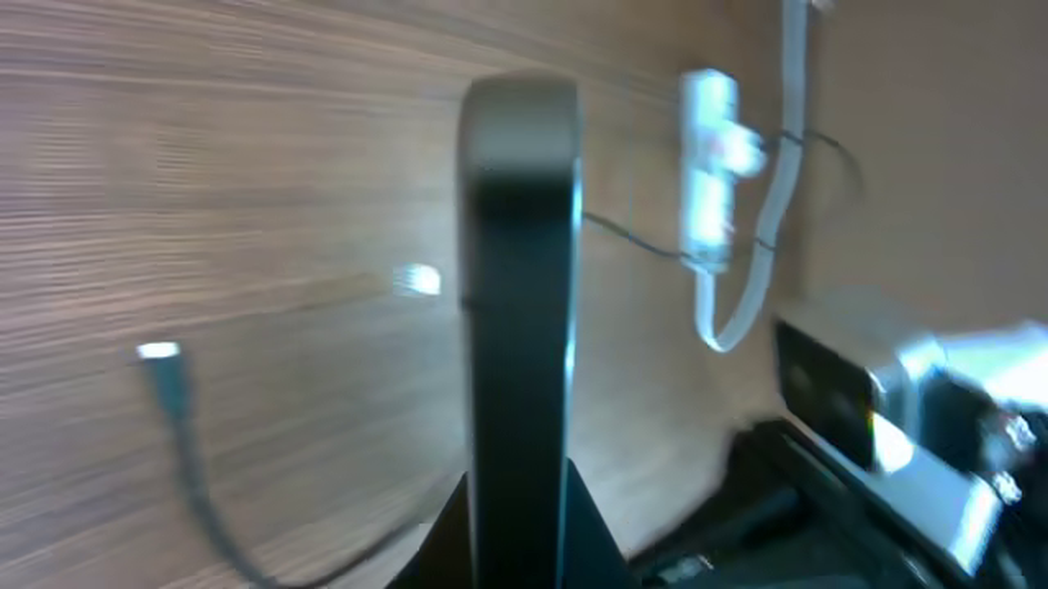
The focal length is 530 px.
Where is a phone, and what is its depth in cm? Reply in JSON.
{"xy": [523, 311], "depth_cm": 5.0}
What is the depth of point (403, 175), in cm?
31.6
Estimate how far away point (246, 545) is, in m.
0.270
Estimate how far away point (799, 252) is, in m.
0.837
